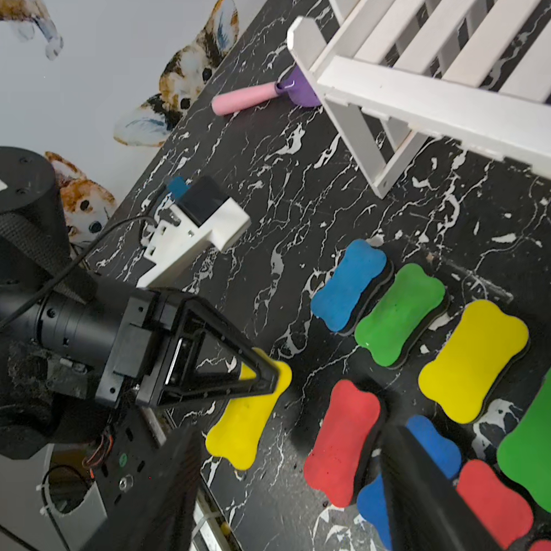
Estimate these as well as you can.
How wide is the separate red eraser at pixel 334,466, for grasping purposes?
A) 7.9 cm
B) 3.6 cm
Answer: B) 3.6 cm
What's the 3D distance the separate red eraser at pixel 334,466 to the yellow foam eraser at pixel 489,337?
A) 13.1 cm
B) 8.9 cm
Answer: A) 13.1 cm
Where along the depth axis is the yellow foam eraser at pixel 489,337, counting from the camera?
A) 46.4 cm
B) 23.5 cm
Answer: B) 23.5 cm
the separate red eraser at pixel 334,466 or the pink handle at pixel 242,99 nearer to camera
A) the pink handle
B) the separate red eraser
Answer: B) the separate red eraser
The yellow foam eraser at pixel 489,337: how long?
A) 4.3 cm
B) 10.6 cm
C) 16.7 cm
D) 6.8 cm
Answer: D) 6.8 cm
